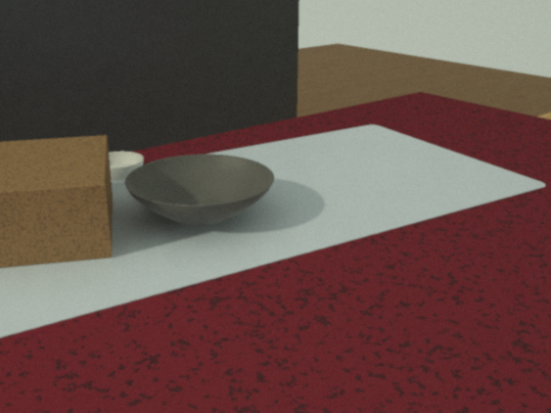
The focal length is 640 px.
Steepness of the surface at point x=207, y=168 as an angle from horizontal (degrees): 45
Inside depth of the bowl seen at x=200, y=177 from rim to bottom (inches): 1.2
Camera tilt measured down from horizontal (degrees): 23
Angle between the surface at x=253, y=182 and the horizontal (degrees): 43
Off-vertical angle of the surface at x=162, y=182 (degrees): 50
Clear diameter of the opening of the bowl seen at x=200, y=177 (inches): 4.8
